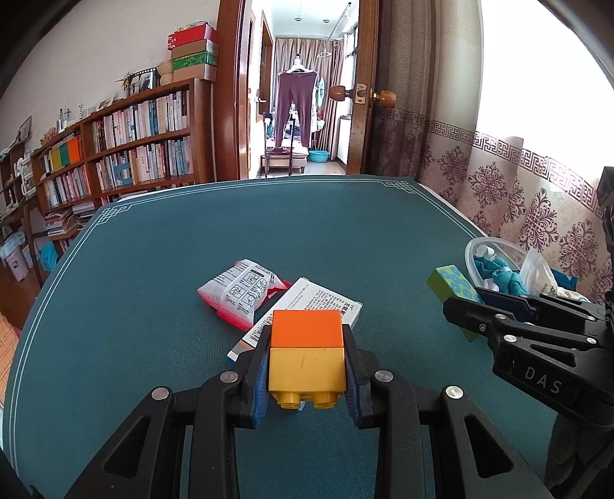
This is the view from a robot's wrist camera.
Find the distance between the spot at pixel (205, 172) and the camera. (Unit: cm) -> 109.0
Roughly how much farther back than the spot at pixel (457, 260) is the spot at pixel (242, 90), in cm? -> 73.8
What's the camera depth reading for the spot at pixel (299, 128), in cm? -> 235.4
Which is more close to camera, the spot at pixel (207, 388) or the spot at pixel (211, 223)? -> spot at pixel (207, 388)
